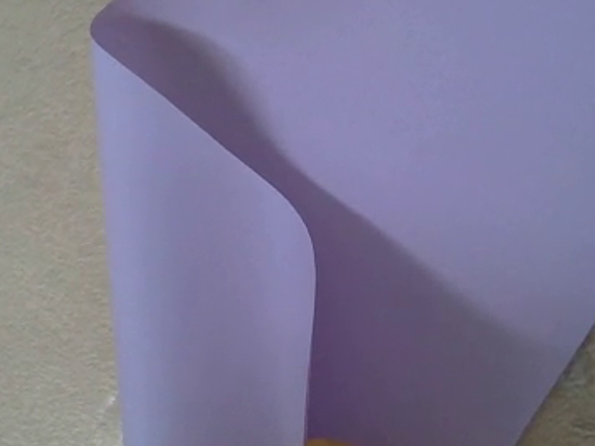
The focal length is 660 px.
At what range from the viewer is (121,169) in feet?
0.389

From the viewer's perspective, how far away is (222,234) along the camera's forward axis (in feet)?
0.357

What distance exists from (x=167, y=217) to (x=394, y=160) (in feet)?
0.130

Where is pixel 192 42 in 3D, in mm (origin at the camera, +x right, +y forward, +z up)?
(-18, 117, 32)

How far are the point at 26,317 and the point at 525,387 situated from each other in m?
0.091

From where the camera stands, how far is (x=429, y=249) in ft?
0.315

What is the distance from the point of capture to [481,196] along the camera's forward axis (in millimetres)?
94

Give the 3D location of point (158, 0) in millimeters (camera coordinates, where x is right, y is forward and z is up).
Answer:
(-25, 122, 41)

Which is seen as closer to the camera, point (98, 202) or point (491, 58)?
point (491, 58)

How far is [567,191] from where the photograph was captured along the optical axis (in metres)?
0.090

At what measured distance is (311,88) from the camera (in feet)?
0.351

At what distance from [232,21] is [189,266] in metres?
0.043

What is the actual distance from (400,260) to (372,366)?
1.6 cm

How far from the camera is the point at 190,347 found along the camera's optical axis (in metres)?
0.108

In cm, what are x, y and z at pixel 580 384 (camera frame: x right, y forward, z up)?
(3.8, 8.8, -2.2)

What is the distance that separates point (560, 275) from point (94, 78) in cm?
9.0

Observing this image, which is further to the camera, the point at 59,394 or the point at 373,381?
the point at 59,394

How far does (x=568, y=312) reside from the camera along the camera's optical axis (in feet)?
0.291

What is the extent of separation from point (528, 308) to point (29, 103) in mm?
104

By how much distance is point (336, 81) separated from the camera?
105 mm
